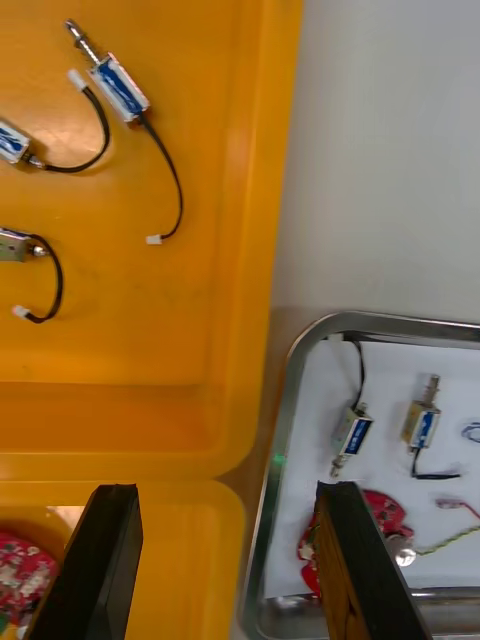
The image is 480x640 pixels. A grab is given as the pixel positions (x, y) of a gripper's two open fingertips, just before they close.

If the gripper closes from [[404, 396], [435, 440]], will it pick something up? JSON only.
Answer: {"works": true}

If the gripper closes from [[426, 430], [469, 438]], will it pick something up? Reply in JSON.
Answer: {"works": false, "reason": "finger_hits_object"}

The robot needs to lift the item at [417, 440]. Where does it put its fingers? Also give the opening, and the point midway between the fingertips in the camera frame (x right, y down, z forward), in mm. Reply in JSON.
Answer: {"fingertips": [[395, 413], [441, 420]], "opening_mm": 38, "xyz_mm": [135, 76, 280]}

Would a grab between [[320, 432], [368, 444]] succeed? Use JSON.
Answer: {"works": true}

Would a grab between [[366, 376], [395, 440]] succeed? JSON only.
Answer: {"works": false, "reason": "misses"}

